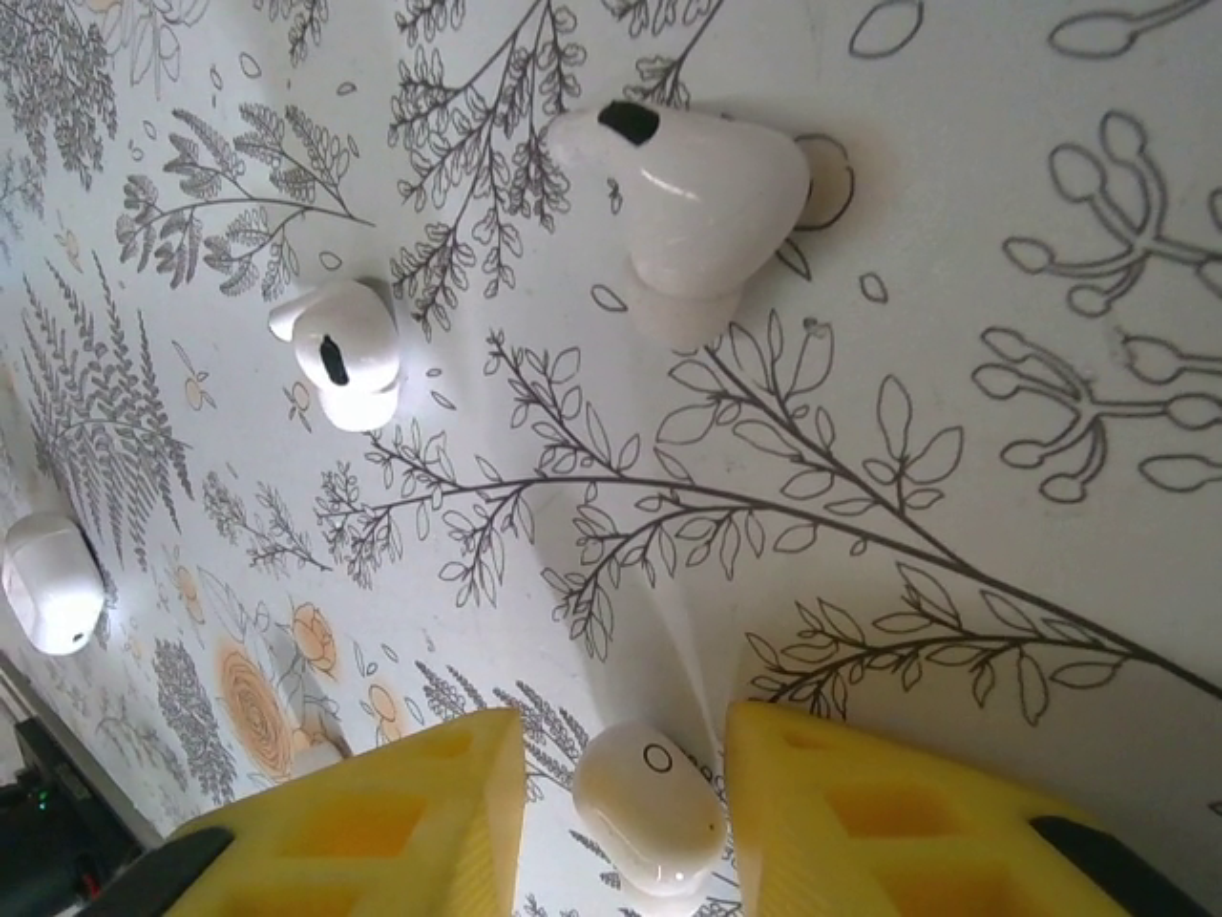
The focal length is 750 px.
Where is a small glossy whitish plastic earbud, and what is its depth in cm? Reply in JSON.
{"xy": [715, 186], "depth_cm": 6.4}
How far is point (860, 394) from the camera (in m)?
0.07
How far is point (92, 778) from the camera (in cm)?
38.2
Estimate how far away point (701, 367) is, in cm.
8.3
